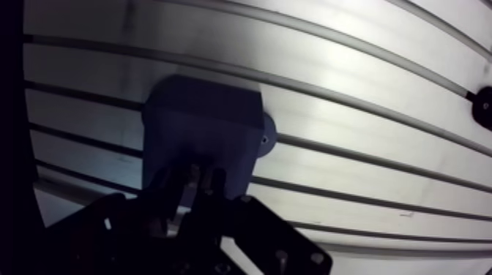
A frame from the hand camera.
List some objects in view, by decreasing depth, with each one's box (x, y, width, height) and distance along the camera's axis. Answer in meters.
1. metal rod: [36, 159, 105, 36], 0.287 m
2. metal rod: [24, 81, 119, 30], 0.242 m
3. metal rod: [25, 35, 467, 122], 0.235 m
4. metal rod: [160, 0, 309, 97], 0.210 m

